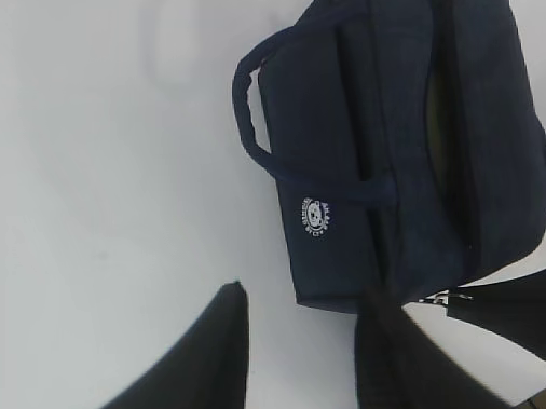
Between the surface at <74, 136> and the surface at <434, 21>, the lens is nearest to the surface at <434, 21>.
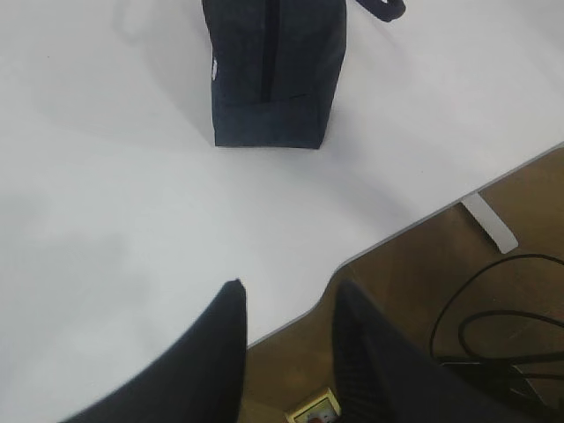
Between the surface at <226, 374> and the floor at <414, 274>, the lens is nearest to the surface at <226, 374>.
